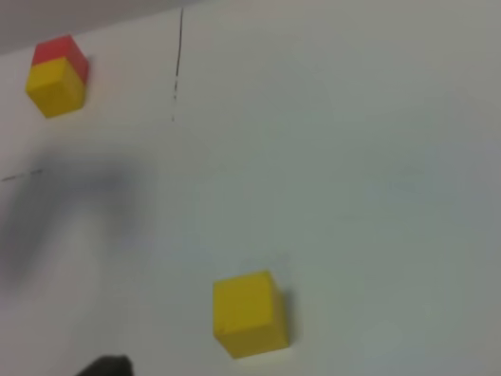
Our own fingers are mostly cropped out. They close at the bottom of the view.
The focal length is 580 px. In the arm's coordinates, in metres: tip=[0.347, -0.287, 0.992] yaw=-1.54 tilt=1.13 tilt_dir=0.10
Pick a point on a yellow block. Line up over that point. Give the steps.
Yellow block: at (250, 325)
Spot straight below the gripper: below the image
Offset right in the image ≈ -0.061 m
Offset up in the image ≈ 0.145 m
Image right, in the arm's axes = (cos(yaw), sin(yaw)) = (cos(-1.54), sin(-1.54)) = (0.031, -1.000)
Image up, in the arm's axes = (-sin(yaw), cos(yaw)) = (1.000, 0.031)
Move = offset right × image right + offset up × image up = -0.061 × (0.031, -1.000) + 0.145 × (1.000, 0.031) = (0.143, 0.065) m
New position = tip + move = (0.347, -0.287) + (0.143, 0.065) = (0.490, -0.222) m
Distance to move = √(0.143² + 0.065²) = 0.157 m
Lined up already (within 0.02 m)? 0.157 ≥ 0.02, so no
